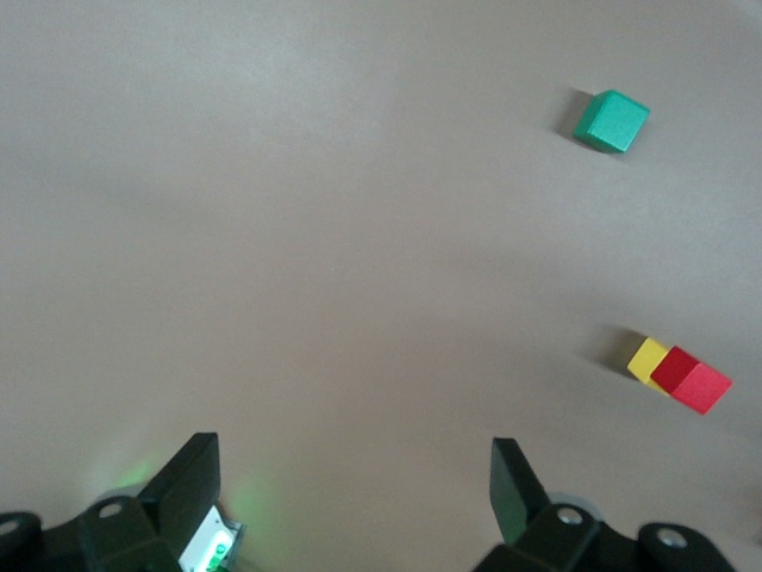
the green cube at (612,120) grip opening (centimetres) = 6.0
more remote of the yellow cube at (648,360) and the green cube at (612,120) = yellow cube
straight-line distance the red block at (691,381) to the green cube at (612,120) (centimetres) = 29.9
